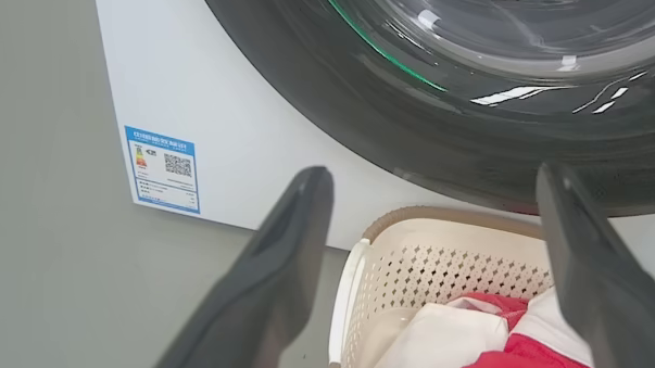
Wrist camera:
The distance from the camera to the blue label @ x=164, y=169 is 58.3 cm.
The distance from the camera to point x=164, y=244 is 59.2 cm.
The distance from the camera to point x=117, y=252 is 57.6 cm.
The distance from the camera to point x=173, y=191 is 59.9 cm.
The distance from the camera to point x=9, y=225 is 57.4 cm.
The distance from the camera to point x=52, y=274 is 55.0 cm.
